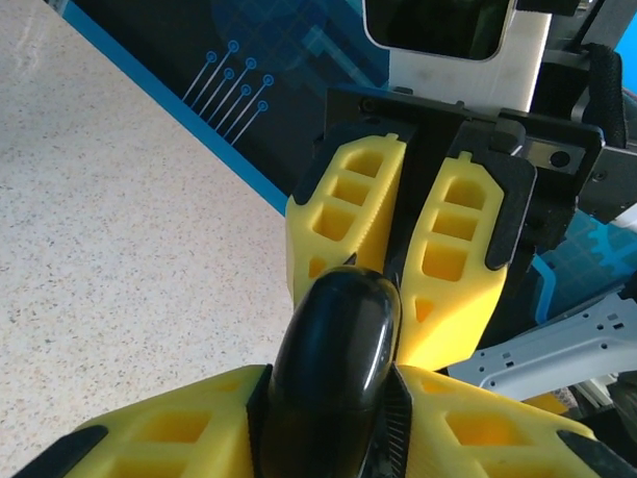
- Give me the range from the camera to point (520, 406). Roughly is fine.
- 7 centimeters
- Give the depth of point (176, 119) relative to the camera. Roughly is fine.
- 66 centimeters
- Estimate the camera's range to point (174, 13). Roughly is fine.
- 63 centimeters
